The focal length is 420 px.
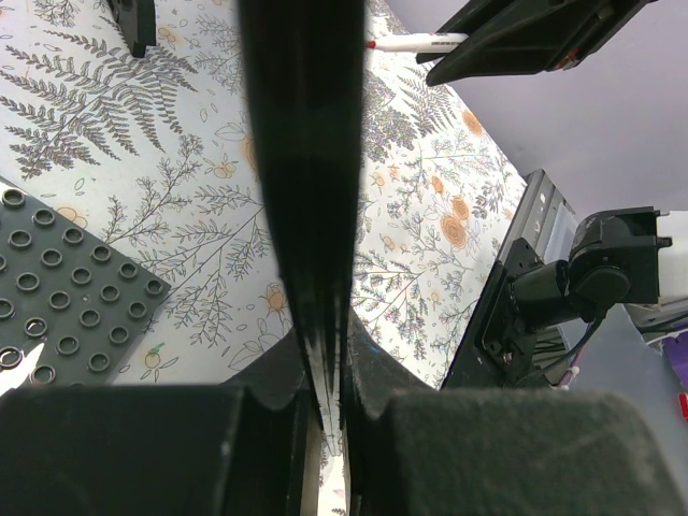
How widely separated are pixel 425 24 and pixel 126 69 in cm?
47.2

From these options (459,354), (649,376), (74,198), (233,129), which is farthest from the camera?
(649,376)

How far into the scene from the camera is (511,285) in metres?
0.46

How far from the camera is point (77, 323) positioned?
0.21 meters

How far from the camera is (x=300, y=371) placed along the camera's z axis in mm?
89

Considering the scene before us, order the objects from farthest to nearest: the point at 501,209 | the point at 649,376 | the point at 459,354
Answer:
1. the point at 649,376
2. the point at 501,209
3. the point at 459,354

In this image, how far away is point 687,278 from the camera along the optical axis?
0.34 m

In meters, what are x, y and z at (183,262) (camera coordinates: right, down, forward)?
(-0.095, 0.001, 0.262)

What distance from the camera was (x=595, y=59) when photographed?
53.9 centimetres

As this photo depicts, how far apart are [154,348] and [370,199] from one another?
234 millimetres

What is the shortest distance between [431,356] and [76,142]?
0.30 meters

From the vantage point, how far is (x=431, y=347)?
0.36m

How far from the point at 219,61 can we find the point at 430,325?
0.940ft

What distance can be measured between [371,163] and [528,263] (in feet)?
0.80

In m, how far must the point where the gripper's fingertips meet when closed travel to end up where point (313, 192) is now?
0.11

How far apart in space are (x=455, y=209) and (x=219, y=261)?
0.966 feet

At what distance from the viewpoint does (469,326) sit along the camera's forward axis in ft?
1.34

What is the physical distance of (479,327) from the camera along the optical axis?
413 mm

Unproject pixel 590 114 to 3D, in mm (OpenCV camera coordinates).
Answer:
(354, -205, 578)

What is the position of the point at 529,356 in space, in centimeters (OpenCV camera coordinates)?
(20.4, 9.9, 44.0)

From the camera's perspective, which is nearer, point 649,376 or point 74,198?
point 74,198

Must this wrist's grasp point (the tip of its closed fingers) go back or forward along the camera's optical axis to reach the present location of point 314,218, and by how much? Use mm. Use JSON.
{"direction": "back", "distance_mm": 103}

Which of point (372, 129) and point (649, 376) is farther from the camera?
point (649, 376)

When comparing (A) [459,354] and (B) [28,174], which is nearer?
(B) [28,174]

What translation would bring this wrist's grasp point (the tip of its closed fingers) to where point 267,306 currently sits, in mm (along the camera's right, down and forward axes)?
(-45, 12, 135)

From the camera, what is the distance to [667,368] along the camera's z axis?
665 mm

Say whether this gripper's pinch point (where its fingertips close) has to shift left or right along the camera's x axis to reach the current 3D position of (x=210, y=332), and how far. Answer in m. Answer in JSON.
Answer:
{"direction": "left", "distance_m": 0.075}
